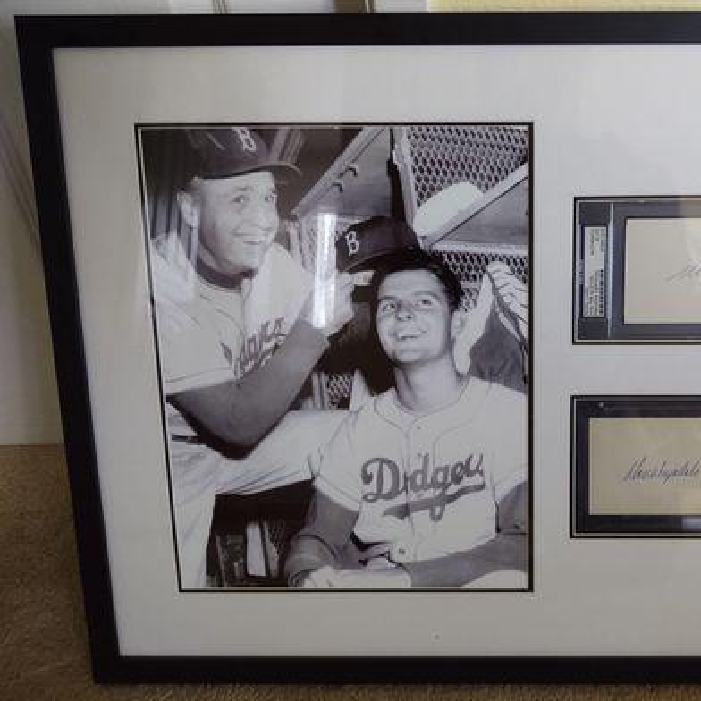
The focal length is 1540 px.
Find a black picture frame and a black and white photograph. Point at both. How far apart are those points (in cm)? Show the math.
Black picture frame: at (496, 34), depth ≈ 105.7 cm
Black and white photograph: at (342, 353), depth ≈ 112.0 cm
Offset across the image ≈ 24.6 cm
Depth offset = 112.0 - 105.7 = 6.3 cm
Straight-line distance = sqrt(offset across the image^2 + depth offset^2) = sqrt(24.6^2 + 6.3^2) = 25.4 cm
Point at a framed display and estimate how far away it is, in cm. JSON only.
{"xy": [447, 328], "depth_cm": 111.6}
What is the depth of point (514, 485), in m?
1.146
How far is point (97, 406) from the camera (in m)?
1.138
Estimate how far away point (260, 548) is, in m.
1.157
